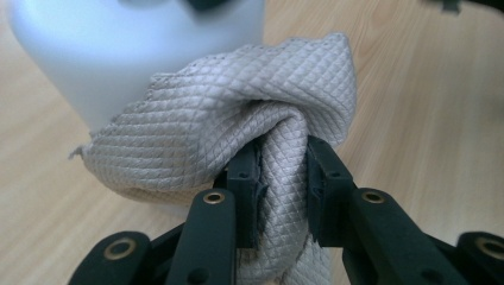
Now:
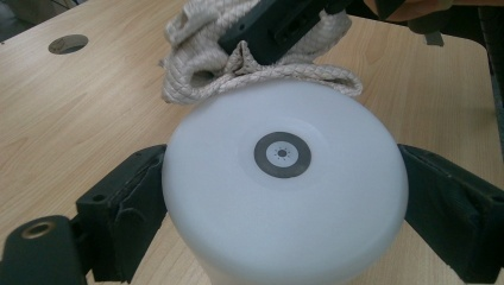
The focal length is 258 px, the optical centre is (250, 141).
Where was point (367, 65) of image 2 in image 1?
[372, 28]
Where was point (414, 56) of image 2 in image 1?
[425, 23]
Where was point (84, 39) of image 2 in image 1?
out of view
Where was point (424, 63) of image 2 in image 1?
[435, 31]
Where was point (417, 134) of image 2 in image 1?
[415, 103]
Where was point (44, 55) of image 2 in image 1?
out of view
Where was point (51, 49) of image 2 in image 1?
out of view
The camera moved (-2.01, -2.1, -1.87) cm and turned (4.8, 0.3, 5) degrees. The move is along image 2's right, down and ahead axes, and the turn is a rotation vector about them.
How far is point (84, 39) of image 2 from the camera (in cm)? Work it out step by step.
In image 1: out of view, so can't triangulate
Depth ≈ 35.3 cm
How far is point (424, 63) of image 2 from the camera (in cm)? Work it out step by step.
In image 1: (435, 31)
Lens distortion: small
Without the rotation = (435, 31) rotated by (-4.8, -0.3, -5) degrees = (418, 41)
Parallax in y = 41 - 63 = -22 px
Pixels from centre = 41 - 141 = -100 px
Depth = (focal length * move down - pixels from centre * move ahead) / parallax = (258 * (-2.1) - (-100) * (-1.87)) / (-22) = (-541.8 - 187) / (-22) = -728.8 / (-22) = 33.1 cm
